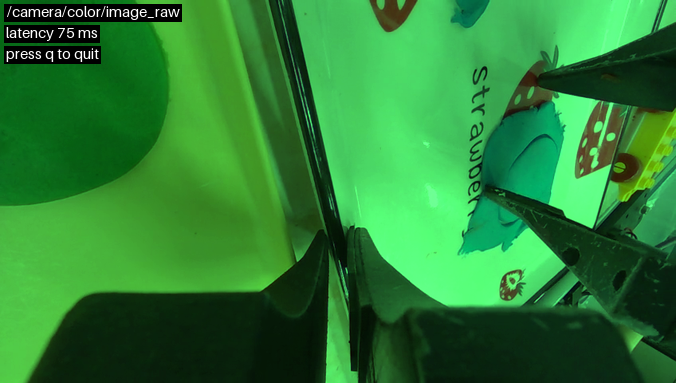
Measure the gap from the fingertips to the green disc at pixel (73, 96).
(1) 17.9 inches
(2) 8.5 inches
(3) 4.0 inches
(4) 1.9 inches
(3)
